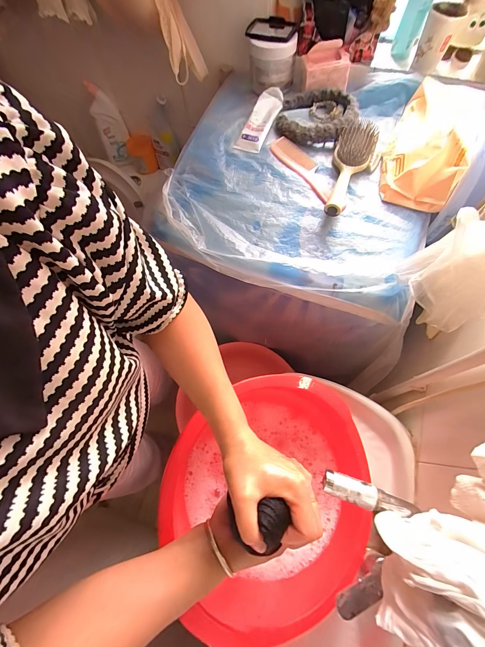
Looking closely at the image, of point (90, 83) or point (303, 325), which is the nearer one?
point (303, 325)

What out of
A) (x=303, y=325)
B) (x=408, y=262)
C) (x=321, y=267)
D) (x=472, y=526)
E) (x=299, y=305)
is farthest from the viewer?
(x=303, y=325)

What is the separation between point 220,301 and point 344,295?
0.978ft

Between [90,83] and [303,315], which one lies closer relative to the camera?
[303,315]

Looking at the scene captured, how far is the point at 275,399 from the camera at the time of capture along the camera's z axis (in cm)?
56.2

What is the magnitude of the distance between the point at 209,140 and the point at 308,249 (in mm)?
329

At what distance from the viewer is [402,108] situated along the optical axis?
0.569 meters

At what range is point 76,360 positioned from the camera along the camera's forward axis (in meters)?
0.205

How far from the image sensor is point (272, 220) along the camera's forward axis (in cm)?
52.8

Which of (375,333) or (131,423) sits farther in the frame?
(375,333)

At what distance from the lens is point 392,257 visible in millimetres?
488

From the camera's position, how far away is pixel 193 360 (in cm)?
32.3

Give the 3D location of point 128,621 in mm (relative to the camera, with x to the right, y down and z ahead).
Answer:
(-107, 279, 258)

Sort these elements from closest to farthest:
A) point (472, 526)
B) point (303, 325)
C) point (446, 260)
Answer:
1. point (472, 526)
2. point (446, 260)
3. point (303, 325)

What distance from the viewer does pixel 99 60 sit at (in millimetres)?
735

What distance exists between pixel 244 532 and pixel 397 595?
191 millimetres

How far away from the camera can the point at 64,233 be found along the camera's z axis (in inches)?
7.55

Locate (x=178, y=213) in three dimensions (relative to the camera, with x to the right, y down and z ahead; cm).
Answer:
(-12.8, -21.9, 55.0)

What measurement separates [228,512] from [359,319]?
388 mm

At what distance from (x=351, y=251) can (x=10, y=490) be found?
53.2cm

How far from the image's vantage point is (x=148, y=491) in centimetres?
121.2

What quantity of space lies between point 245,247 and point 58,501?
0.440m

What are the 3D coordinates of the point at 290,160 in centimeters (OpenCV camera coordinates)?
(9.6, -32.6, 55.1)
